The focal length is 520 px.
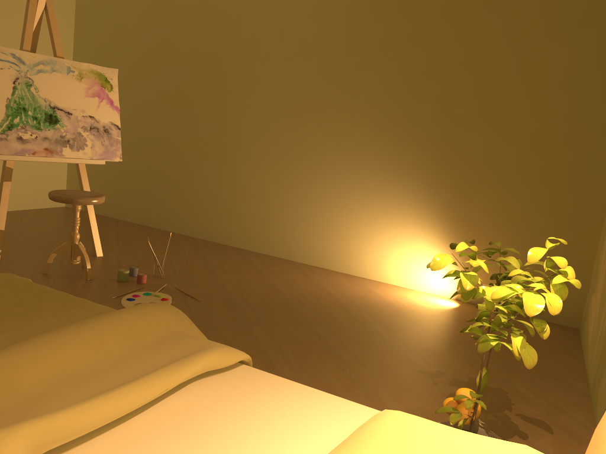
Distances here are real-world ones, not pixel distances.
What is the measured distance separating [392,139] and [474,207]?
2.76 ft

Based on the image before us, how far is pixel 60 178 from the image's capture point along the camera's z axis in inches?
226

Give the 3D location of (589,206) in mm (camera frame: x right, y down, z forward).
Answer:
(2011, -148, 3688)

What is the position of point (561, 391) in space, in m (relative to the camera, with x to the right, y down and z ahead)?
(1.33, 0.84, 2.69)

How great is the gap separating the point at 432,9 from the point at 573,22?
3.24ft

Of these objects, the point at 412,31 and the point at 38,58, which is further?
the point at 412,31

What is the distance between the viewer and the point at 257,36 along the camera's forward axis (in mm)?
4652

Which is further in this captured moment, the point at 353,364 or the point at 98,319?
the point at 353,364

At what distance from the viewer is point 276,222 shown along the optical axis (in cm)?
476

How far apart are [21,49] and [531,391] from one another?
382 centimetres

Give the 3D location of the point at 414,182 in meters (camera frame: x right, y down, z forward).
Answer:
(0.89, -0.35, 4.19)

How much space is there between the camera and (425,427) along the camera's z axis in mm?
1113

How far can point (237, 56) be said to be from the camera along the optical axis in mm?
4759

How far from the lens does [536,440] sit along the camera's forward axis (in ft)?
7.16

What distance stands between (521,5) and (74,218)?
344 centimetres

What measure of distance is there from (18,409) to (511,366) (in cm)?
254

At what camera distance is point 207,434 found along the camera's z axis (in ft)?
4.12

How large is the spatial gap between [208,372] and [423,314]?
93.5 inches

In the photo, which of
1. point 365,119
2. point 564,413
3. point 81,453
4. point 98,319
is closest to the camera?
point 81,453

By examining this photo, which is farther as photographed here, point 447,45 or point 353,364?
point 447,45

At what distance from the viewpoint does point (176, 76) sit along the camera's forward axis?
5065mm

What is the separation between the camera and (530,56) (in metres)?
3.75

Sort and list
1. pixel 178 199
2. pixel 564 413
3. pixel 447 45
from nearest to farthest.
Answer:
pixel 564 413, pixel 447 45, pixel 178 199
